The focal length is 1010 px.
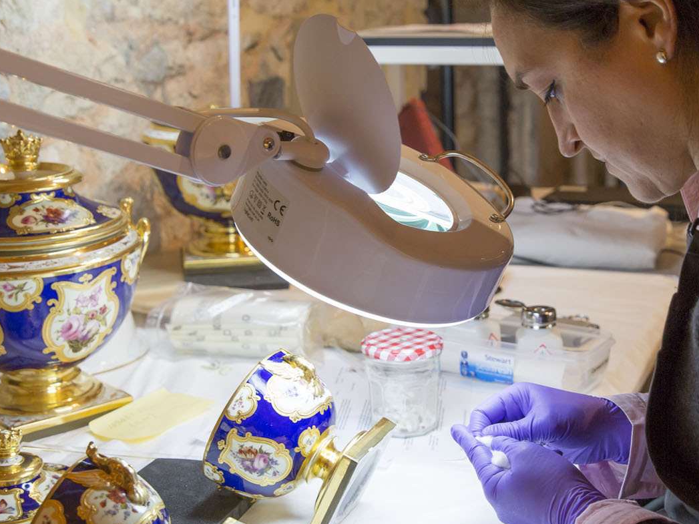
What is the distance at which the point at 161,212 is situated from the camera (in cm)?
203

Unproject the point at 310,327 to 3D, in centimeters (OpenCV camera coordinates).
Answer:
(-6, 10, 149)

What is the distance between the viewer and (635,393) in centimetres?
123

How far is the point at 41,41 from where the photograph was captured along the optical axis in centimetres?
164

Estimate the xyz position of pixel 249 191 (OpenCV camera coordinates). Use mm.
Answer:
(-72, -51, 723)

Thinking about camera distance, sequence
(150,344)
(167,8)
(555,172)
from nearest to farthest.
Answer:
1. (150,344)
2. (167,8)
3. (555,172)

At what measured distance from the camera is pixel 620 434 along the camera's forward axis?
121 centimetres

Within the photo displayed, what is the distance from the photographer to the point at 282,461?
39.9 inches

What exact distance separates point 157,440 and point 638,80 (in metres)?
0.70

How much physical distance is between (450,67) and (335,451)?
7.96ft

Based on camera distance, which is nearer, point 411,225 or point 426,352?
point 411,225

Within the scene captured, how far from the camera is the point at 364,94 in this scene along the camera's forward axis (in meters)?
0.70

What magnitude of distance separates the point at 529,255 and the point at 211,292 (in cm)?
73

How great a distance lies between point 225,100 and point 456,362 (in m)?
1.01

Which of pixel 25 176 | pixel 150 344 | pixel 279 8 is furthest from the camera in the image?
pixel 279 8

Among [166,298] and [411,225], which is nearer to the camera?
[411,225]

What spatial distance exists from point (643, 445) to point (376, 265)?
0.59m

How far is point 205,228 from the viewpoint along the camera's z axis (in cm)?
187

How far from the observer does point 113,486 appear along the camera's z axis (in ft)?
2.63

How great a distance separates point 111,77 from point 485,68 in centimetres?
226

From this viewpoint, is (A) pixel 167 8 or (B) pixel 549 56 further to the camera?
(A) pixel 167 8

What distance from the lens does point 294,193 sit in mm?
684

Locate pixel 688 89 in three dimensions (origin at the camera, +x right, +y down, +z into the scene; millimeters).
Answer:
(296, -151, 875)
